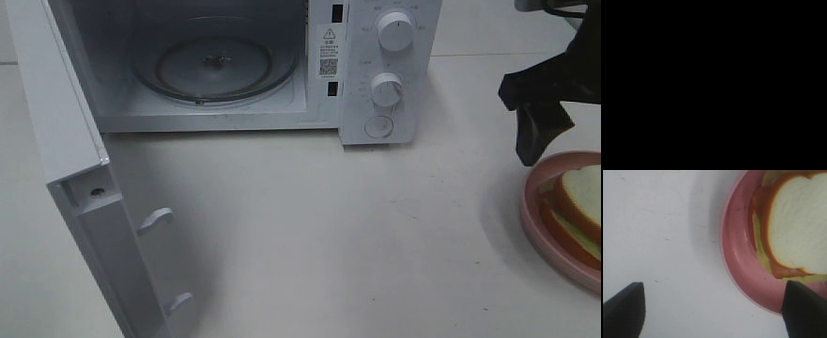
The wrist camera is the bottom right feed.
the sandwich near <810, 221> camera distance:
22.4 centimetres
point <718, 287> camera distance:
29.3 centimetres
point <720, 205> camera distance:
26.4 centimetres
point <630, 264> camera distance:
27.7 centimetres
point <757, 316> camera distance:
30.8 centimetres
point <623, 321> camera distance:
9.5 centimetres
